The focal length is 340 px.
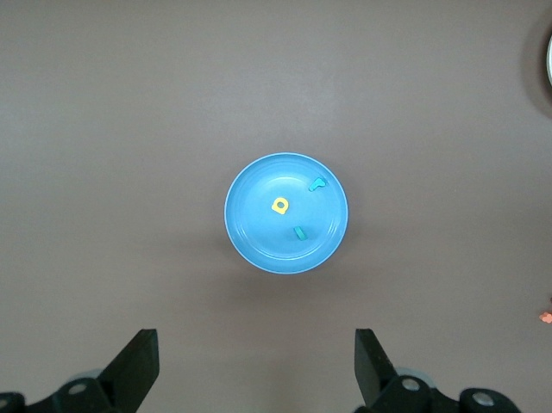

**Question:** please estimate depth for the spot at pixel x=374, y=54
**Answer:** 521mm

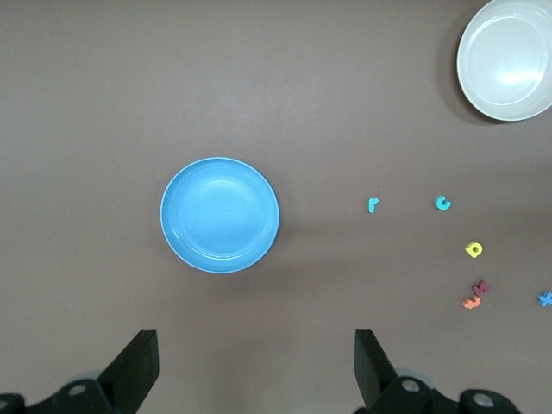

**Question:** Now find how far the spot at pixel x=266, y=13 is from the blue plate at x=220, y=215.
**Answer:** 336mm

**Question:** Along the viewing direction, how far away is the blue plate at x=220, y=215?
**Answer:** 575mm

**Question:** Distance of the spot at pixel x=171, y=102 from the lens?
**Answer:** 550mm

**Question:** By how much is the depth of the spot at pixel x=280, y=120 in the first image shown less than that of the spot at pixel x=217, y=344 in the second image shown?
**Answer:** 82mm

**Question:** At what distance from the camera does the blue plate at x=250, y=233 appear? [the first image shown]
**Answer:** 554mm

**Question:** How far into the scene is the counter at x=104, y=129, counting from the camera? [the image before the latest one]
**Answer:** 545mm

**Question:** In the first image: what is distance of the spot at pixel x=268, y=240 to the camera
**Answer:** 557mm

